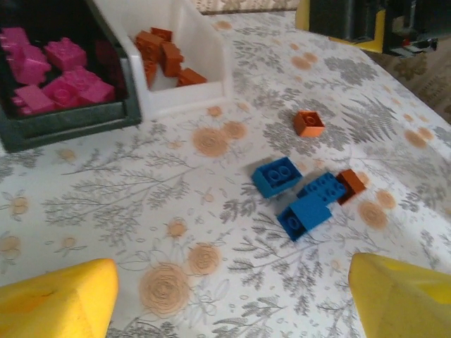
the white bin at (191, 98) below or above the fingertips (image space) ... Above.
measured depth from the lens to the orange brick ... 0.375 m.
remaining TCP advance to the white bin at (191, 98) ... 0.252 m.
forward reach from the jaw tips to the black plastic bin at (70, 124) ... 0.176 m.
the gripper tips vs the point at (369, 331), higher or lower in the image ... Higher.
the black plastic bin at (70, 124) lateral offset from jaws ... Left 0.149 m.
